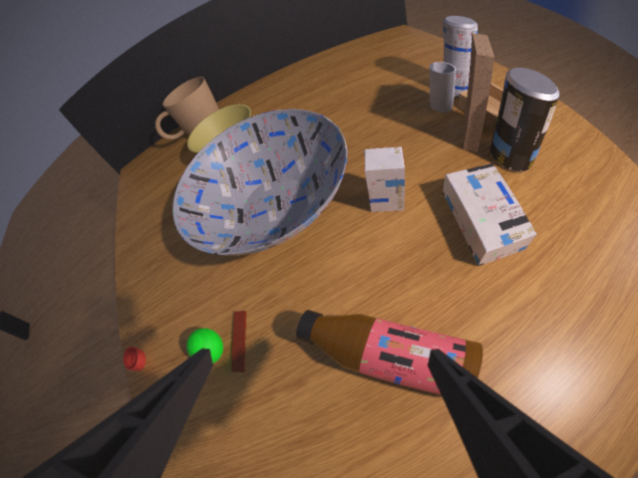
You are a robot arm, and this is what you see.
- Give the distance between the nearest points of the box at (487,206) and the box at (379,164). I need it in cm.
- 5 cm.
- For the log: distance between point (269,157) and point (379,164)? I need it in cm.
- 18 cm.
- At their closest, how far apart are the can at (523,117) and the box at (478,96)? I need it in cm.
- 2 cm.
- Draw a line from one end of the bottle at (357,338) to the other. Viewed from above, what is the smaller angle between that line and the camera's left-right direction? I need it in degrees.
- 21°.
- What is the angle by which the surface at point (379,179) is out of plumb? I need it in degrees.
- 0°.
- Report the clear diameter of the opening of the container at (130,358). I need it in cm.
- 3 cm.
